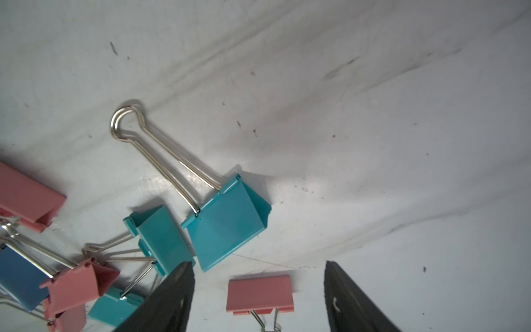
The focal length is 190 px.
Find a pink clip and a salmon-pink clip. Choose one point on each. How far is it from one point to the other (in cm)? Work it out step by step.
Pink clip: at (80, 285), depth ≈ 12.8 cm
Salmon-pink clip: at (257, 295), depth ≈ 13.8 cm
Difference across the image ≈ 12.2 cm
Depth difference = 13.8 - 12.8 = 1.0 cm
Straight-line distance = sqrt(difference across the image^2 + depth difference^2) = sqrt(12.2^2 + 1.0^2) = 12.2 cm
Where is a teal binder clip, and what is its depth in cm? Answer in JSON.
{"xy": [229, 220], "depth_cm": 10.5}
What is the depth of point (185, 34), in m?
0.079
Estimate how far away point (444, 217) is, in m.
0.111
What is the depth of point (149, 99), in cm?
9.0
